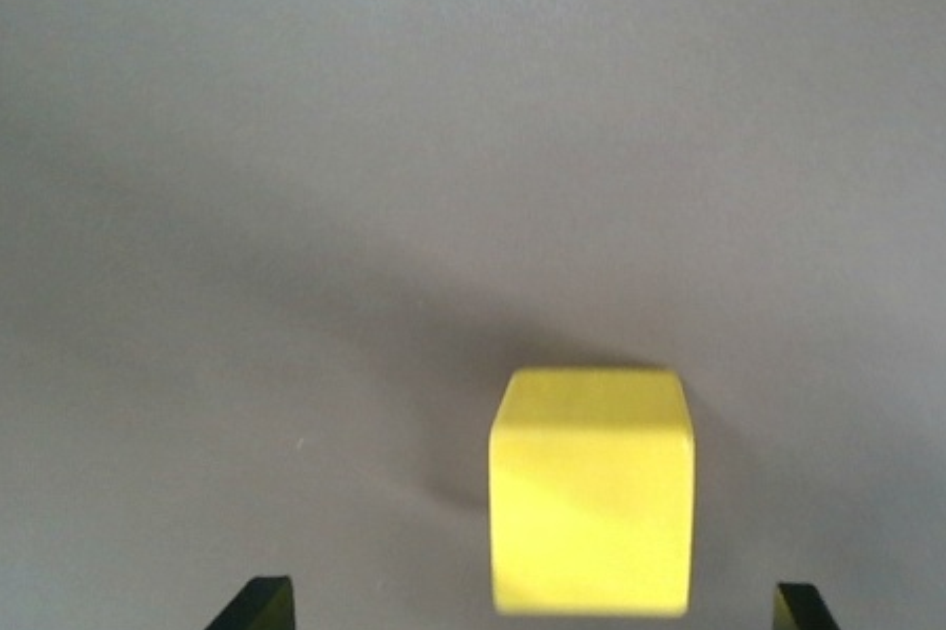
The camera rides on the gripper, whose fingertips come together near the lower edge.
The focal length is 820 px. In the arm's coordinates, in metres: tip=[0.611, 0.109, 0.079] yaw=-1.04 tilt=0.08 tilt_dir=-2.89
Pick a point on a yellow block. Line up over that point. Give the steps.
Yellow block: pixel (593, 445)
Spot straight below the gripper: (552, 524)
Offset right in the image: about 0.010 m
Offset up in the image: about 0.019 m
Image right, in the arm's axes = (cos(yaw), sin(yaw)) = (cos(-1.04), sin(-1.04)) = (0.506, -0.862)
Image up, in the arm's axes = (-sin(yaw), cos(yaw)) = (0.862, 0.506)
Move = offset right * image right + offset up * image up = 0.010 * (0.506, -0.862) + 0.019 * (0.862, 0.506) = (0.021, 0.001) m
Goal = tip + move = (0.611, 0.109) + (0.021, 0.001) = (0.632, 0.110) m
Length of the move = sqrt(0.021^2 + 0.001^2) = 0.021 m
Already lined up (within 0.02 m)? 0.021 >= 0.02, so no
